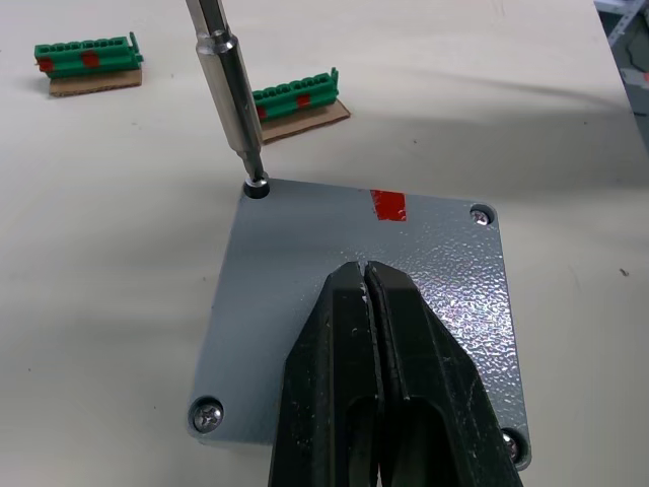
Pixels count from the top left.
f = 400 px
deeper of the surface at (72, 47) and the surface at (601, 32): The surface at (601, 32)
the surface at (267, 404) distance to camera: 8.5 cm
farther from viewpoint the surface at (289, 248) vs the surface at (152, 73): The surface at (152, 73)
